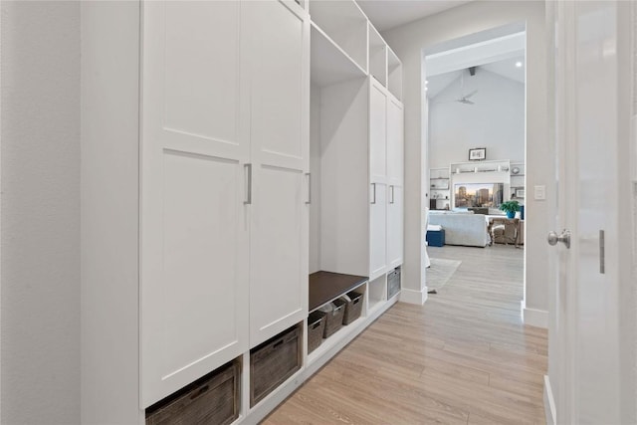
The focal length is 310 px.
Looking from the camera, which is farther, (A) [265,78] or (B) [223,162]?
(A) [265,78]

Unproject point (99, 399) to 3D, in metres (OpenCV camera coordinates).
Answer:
(-0.81, 0.69, 1.15)

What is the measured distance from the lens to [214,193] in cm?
124

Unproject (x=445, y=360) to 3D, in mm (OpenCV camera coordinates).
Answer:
(855, 999, 2111)

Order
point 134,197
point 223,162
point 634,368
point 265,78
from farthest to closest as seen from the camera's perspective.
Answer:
point 265,78 → point 223,162 → point 134,197 → point 634,368

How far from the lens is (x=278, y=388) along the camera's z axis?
5.30 feet

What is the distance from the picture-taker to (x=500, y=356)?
217 cm

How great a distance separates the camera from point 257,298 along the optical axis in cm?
146

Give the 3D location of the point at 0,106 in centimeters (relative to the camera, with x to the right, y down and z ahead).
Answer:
(-104, -35, 102)

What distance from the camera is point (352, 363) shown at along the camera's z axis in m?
2.08

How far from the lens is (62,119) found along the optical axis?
1171 millimetres

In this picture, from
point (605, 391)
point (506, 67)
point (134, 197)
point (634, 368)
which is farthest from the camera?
point (506, 67)

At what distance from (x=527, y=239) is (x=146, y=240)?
3021 millimetres

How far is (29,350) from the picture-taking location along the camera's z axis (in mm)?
1103

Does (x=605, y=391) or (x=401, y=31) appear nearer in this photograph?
(x=605, y=391)

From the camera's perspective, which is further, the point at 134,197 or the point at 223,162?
the point at 223,162

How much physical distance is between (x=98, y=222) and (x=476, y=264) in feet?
18.2

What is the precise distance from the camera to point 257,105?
145cm

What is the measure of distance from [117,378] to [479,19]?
149 inches

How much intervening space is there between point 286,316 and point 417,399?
85cm

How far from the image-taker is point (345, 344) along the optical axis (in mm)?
2328

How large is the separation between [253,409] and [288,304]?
50cm

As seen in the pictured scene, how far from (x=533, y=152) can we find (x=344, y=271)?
6.46ft
